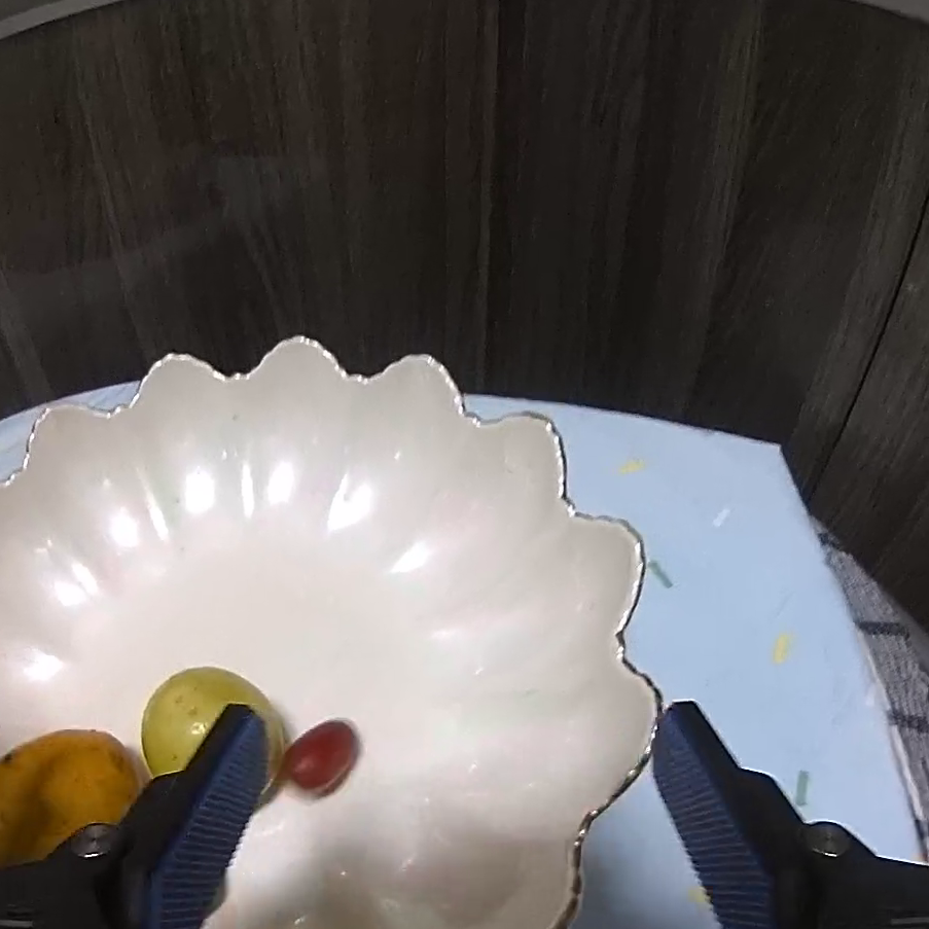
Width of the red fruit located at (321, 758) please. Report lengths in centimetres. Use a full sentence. A gripper closing on the red fruit located at (321, 758) needs an opening of about 2.0 centimetres.
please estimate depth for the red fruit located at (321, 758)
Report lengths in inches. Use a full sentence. The red fruit located at (321, 758) sits 7.7 inches from the camera.
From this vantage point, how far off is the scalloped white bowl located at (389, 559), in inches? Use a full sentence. From the lens, the scalloped white bowl located at (389, 559) is about 10.5 inches away.
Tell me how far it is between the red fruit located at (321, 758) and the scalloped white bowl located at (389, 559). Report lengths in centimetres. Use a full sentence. The estimated distance from the scalloped white bowl located at (389, 559) to the red fruit located at (321, 758) is 9.7 centimetres.
